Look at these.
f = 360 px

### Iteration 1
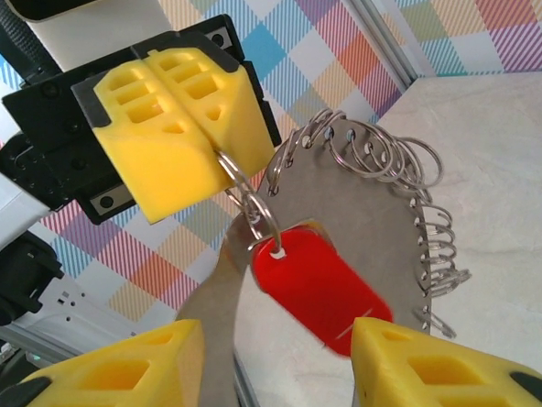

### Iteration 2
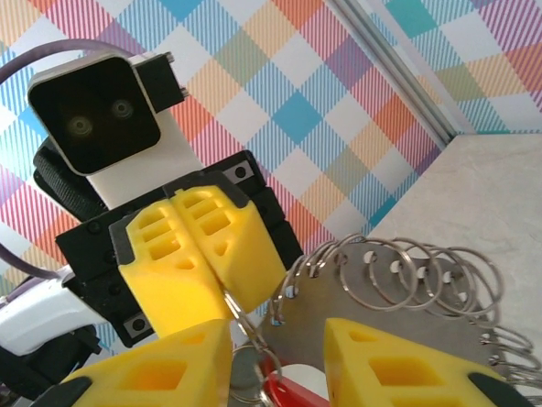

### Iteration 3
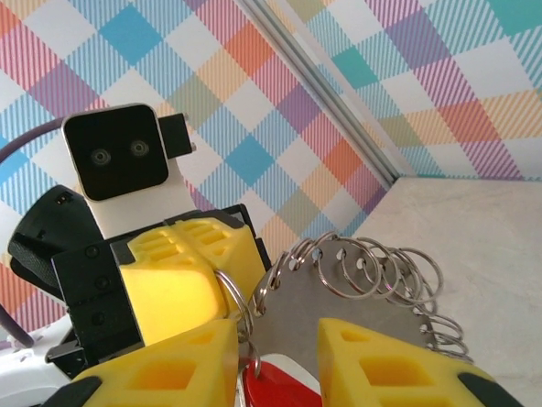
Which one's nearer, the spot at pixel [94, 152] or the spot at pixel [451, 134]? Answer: The spot at pixel [94, 152]
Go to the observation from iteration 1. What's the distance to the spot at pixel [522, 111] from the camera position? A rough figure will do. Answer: Approximately 56 cm
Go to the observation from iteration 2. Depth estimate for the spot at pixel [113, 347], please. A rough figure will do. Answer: Approximately 73 cm
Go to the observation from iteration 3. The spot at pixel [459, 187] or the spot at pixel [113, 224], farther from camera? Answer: The spot at pixel [459, 187]
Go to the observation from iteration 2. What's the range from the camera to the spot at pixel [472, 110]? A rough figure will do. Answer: Approximately 77 cm
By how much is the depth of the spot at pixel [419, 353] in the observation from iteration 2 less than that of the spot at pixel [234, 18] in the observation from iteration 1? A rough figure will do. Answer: 66 cm
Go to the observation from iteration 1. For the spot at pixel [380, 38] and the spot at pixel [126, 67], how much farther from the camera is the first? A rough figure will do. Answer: Approximately 72 cm
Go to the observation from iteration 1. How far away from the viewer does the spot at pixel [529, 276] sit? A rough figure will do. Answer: Approximately 40 cm
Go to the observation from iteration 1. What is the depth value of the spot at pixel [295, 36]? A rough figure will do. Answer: Approximately 79 cm
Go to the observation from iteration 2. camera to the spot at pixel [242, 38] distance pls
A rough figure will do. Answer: Approximately 75 cm
